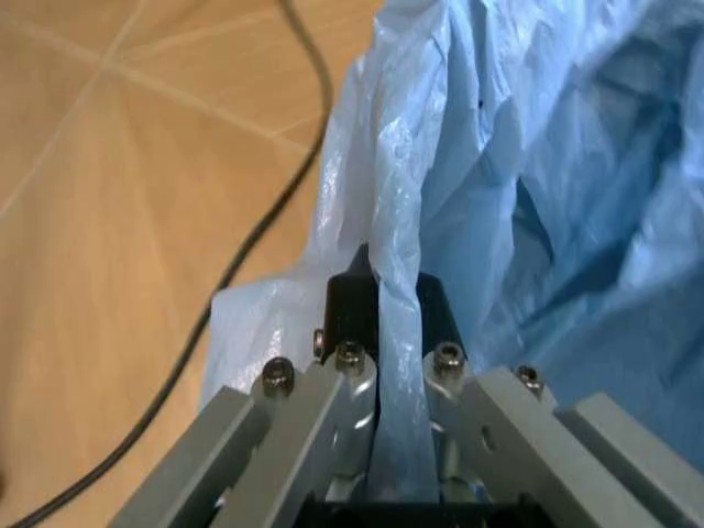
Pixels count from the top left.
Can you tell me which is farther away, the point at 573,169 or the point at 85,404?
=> The point at 85,404.
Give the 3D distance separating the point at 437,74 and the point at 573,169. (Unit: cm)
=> It's about 11.2 cm.
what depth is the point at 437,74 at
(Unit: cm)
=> Close to 11.5 cm.
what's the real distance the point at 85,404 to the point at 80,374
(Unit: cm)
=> It's about 1.9 cm.
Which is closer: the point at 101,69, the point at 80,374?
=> The nearer one is the point at 80,374.
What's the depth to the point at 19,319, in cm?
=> Close to 29.6 cm.
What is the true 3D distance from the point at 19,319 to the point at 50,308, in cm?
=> 2.3 cm or so.
